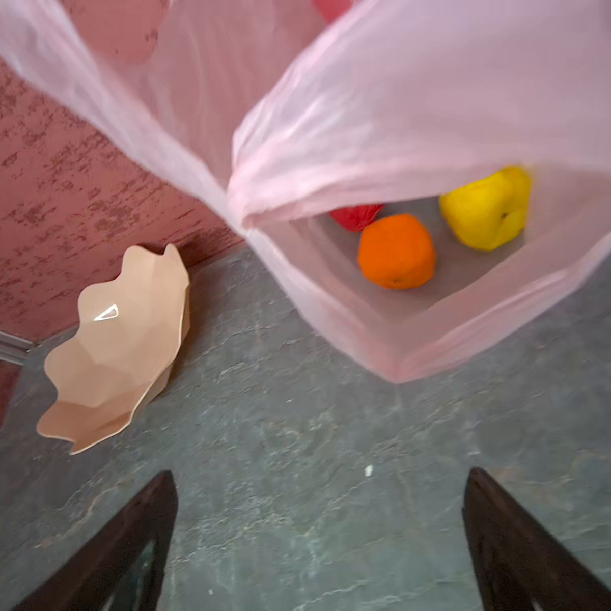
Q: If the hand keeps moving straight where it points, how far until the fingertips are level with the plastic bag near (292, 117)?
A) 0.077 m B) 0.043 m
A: B
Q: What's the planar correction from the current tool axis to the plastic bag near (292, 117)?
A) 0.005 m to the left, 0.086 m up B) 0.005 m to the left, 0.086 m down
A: A
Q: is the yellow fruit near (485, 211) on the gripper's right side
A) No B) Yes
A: B
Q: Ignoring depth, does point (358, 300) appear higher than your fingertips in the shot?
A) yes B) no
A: A
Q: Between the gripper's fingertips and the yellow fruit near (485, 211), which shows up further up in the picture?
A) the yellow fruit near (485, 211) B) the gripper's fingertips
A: A
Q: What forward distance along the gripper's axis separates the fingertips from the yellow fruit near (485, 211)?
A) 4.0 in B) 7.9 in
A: B
